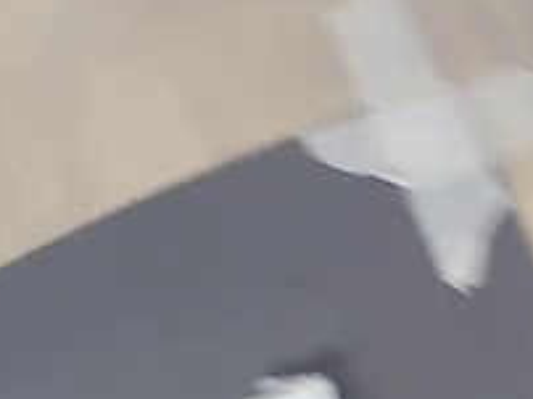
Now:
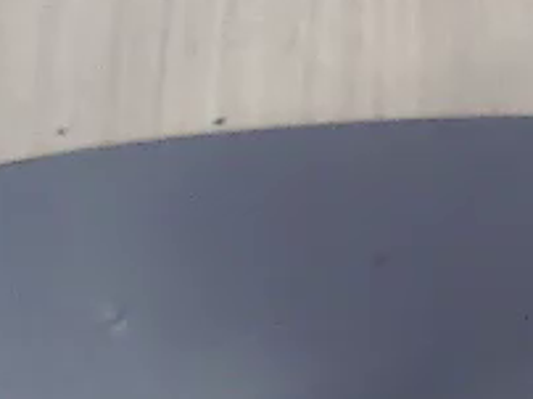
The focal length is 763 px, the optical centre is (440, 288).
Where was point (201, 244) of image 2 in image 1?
[139, 255]
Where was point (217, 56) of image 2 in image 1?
[120, 177]
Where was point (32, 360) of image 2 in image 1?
[78, 334]
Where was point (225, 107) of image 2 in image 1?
[130, 197]
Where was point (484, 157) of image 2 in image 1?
[240, 179]
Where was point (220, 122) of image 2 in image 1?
[130, 204]
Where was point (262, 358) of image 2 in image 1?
[178, 291]
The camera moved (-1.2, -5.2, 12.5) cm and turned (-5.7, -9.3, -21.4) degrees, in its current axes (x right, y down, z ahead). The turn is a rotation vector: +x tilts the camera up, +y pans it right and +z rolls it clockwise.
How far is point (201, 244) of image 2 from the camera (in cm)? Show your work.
In image 1: (139, 255)
Lens distortion: too large to triangulate
Depth ~ 9.7 cm
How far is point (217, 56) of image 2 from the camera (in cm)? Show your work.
In image 1: (120, 177)
Lens distortion: too large to triangulate
Depth ~ 9.8 cm
